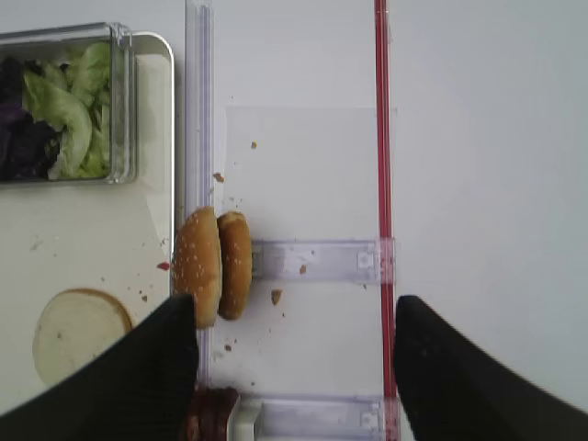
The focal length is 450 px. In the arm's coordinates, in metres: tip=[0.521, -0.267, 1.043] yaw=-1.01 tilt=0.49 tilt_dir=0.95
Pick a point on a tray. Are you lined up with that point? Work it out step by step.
Tray: pixel (103, 238)
Spot straight below the gripper: (355, 268)
Offset right in the image: about -0.234 m
Offset up in the image: about 0.024 m
Image right, in the arm's axes = (cos(yaw), sin(yaw)) = (cos(-1.01), sin(-1.01)) = (0.532, -0.847)
Image up, in the arm's axes = (-sin(yaw), cos(yaw)) = (0.847, 0.532)
Move = offset right * image right + offset up * image up = -0.234 * (0.532, -0.847) + 0.024 * (0.847, 0.532) = (-0.104, 0.211) m
New position = tip + move = (0.521, -0.267) + (-0.104, 0.211) = (0.417, -0.056) m
Length of the move = sqrt((-0.104)^2 + 0.211^2) = 0.235 m
Lined up (within 0.02 m)? 0.235 >= 0.02, so no
